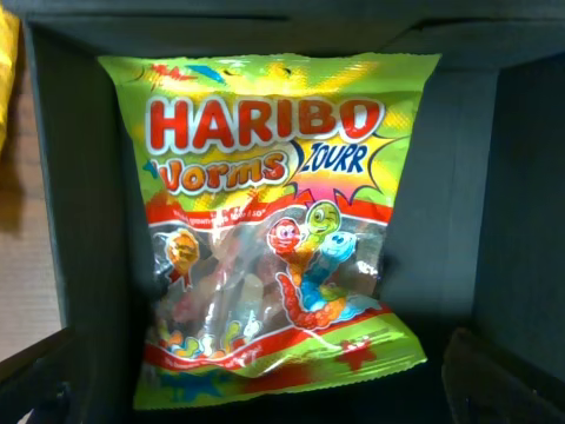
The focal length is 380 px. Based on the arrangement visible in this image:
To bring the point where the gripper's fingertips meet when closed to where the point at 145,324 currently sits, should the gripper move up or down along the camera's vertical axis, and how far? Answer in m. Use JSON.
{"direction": "down", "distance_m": 0.025}

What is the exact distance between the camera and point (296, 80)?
0.17 meters

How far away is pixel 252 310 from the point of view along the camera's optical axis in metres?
0.18

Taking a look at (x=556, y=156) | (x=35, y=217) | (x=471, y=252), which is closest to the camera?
(x=556, y=156)

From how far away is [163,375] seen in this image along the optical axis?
181 millimetres

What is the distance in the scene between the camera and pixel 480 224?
0.21 m

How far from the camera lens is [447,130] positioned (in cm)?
20.1

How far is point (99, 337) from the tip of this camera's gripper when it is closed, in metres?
0.09

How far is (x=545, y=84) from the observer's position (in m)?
0.17

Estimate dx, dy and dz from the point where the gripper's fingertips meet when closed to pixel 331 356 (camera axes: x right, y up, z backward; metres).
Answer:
(0.028, -0.034, -0.086)

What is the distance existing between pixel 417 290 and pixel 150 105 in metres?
0.17

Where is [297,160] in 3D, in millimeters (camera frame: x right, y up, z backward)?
(7, 24, -178)

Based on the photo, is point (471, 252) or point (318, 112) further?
point (471, 252)

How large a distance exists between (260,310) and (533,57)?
0.540 ft

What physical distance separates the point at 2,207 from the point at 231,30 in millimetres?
154

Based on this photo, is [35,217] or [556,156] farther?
[35,217]

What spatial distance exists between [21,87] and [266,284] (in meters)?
0.15

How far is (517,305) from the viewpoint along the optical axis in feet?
0.60

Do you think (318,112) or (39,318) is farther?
(39,318)

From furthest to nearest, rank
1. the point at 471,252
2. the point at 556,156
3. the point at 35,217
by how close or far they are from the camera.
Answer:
the point at 471,252, the point at 35,217, the point at 556,156

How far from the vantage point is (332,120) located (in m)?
0.17

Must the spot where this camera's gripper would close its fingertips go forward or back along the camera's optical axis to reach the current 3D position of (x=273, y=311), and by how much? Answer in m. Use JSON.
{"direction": "forward", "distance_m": 0.086}

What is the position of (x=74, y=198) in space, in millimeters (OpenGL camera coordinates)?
(-73, 5, -131)

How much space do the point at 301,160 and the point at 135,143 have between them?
7.8cm

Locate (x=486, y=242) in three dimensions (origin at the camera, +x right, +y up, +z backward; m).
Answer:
(0.109, -0.016, -0.208)

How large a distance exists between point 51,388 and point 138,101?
0.424 feet

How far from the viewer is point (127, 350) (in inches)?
7.14
